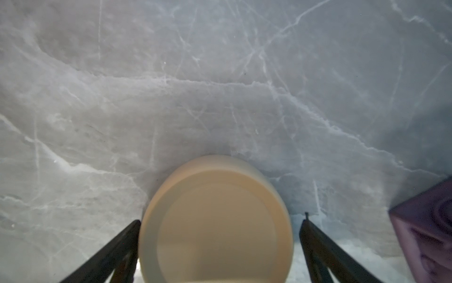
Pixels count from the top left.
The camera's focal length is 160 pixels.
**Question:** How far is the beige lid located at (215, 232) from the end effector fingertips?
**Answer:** Approximately 1.7 cm

